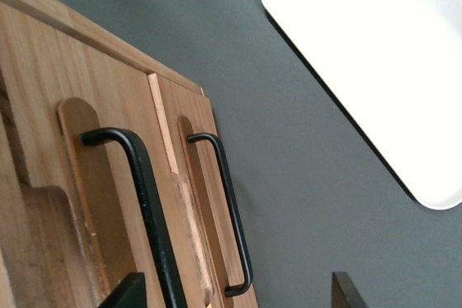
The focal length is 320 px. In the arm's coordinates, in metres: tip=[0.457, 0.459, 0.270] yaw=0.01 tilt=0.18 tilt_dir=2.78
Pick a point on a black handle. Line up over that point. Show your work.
Black handle: at (233, 290)
Spot straight below the gripper: (284, 194)
Error right in the image ≈ -0.042 m
Error up in the image ≈ -0.081 m
Image right, in the arm's axes = (cos(yaw), sin(yaw)) = (cos(0.01), sin(0.01)) = (1.000, 0.010)
Image up, in the arm's axes = (-sin(yaw), cos(yaw)) = (-0.010, 1.000)
Move = error right × image right + error up × image up = -0.042 × (1.000, 0.010) + (-0.081) × (-0.010, 1.000) = (-0.041, -0.081) m
Goal = tip + move = (0.457, 0.459) + (-0.041, -0.081) = (0.416, 0.378) m
Length of the move = √((-0.041)² + (-0.081)²) = 0.091 m
Lined up to begin with (within 0.02 m)? 0.091 ≥ 0.02, so no
